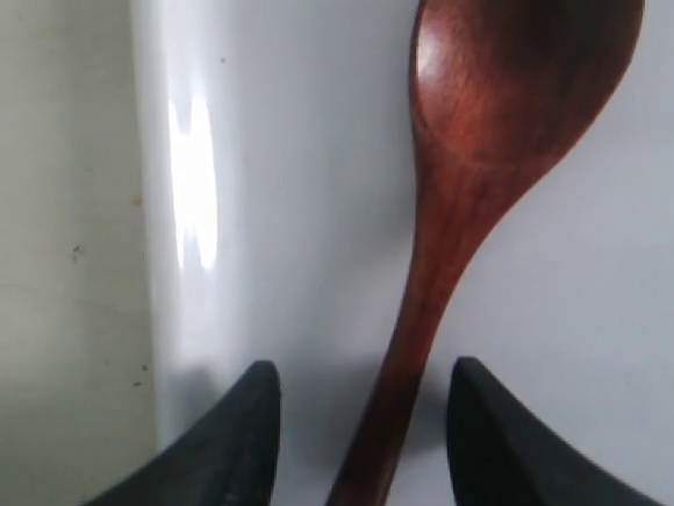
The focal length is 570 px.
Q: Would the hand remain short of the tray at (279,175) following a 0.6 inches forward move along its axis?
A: yes
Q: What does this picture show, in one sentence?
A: It shows a reddish-brown wooden spoon on a smooth white surface, with two dark gripper fingers reaching in from the bottom edge.
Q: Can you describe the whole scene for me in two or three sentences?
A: A glossy, dark reddish-brown spoon lies diagonally on a white surface with a raised, shiny edge, like a tray. Two black gripper fingers come in from the bottom, one on each side of the spoon's handle. Along the left is a paler, greenish-beige surface with a few small dark specks.
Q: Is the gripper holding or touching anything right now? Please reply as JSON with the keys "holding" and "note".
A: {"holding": null, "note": "The fingers are open on either side of the spoon's handle, with visible gaps between them and it."}
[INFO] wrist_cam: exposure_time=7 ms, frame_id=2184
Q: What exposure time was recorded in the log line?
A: The recorded exposure time was 7 ms.
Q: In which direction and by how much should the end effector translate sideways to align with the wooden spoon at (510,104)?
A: right: 1.2 inches
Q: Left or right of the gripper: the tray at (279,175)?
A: left
